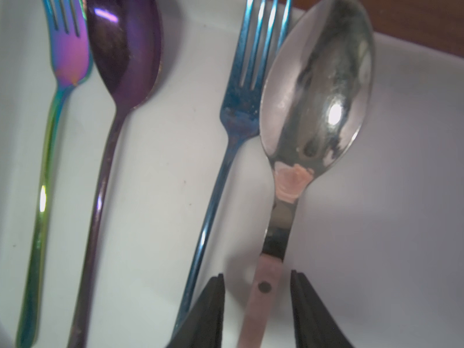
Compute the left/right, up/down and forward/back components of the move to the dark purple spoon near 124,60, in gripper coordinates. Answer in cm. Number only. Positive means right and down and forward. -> -5.8, -9.2, 3.8
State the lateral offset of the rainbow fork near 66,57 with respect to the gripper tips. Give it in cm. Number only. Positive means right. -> -9.5
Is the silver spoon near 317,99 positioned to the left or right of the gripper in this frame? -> right
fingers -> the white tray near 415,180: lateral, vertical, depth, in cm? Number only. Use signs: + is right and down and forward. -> 7.5, -4.6, 1.6
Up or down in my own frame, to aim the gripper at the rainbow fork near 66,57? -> up
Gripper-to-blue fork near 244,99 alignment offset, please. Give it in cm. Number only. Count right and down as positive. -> -0.3, -7.7
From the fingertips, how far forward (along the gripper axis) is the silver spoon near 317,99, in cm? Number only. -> 2.1
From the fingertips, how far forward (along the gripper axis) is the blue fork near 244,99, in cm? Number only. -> 3.3
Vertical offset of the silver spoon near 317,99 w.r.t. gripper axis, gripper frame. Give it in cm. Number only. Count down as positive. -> -7.8
